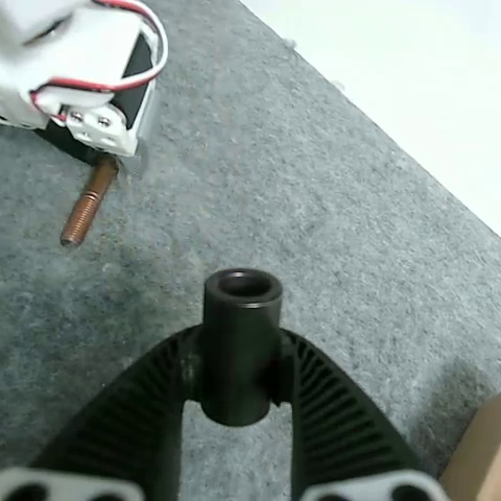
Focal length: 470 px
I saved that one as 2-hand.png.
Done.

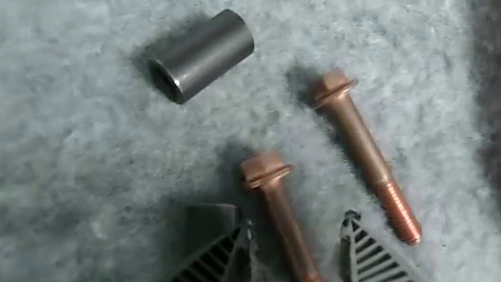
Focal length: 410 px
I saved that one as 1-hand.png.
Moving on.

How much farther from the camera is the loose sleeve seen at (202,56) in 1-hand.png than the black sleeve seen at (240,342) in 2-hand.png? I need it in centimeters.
2.3 cm.
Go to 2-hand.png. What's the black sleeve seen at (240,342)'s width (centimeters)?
Roughly 2.1 cm.
